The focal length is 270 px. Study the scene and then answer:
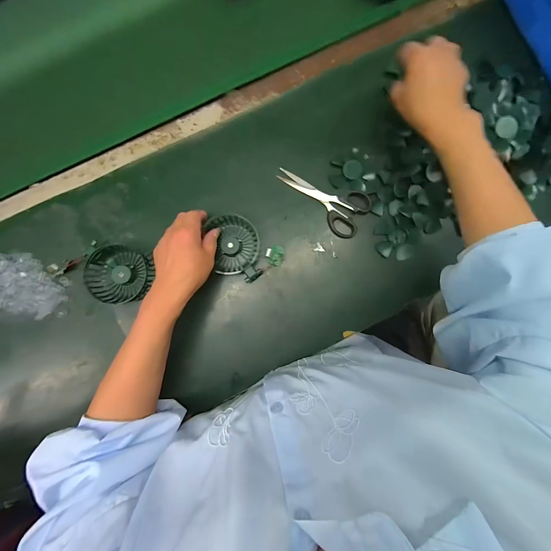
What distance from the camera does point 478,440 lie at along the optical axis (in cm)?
19.0

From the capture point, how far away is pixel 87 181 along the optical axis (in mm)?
452

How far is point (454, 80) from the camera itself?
0.301 m

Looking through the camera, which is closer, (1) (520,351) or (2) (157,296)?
(1) (520,351)

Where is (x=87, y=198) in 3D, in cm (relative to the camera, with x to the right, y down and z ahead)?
(-29.5, -12.3, 44.6)

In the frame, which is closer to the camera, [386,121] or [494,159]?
[494,159]

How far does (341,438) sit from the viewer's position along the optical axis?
24.9 centimetres

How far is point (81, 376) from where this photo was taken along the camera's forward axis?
441 millimetres

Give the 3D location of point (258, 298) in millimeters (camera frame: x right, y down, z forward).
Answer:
(-25, 35, 429)

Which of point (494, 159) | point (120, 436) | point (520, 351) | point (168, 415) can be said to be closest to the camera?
point (520, 351)

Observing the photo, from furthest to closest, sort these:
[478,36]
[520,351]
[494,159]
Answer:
[478,36], [494,159], [520,351]

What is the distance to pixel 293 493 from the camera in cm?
22.4

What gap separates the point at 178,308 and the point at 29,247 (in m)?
0.302

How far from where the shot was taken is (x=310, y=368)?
0.336 meters

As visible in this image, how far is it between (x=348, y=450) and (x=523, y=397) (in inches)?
5.90

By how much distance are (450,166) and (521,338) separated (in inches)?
7.76

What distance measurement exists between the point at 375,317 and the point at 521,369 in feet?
0.658

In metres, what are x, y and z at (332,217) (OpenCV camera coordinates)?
(0.092, -0.094, 0.429)

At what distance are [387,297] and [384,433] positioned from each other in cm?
23.3

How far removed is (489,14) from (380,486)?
2.339ft

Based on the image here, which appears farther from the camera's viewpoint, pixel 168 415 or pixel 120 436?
pixel 168 415

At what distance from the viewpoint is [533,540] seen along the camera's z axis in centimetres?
15.1

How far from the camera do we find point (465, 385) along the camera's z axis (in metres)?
0.231
